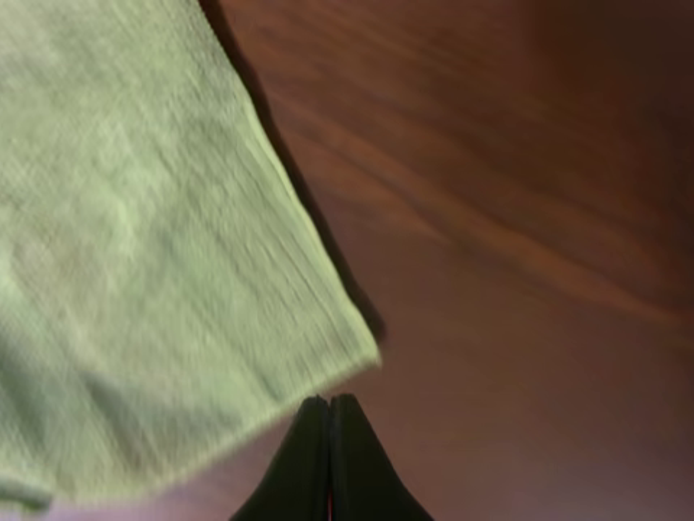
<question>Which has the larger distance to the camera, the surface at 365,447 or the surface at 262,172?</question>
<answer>the surface at 262,172</answer>
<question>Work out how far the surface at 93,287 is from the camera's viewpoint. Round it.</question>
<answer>approximately 23 centimeters</answer>
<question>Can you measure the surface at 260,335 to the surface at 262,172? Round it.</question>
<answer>approximately 8 centimeters</answer>
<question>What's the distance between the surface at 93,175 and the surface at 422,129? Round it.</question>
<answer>approximately 17 centimeters</answer>
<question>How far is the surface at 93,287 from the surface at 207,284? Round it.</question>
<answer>approximately 6 centimeters</answer>
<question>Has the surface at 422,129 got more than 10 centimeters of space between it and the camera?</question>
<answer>yes</answer>
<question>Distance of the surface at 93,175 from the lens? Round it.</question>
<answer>approximately 22 centimeters</answer>
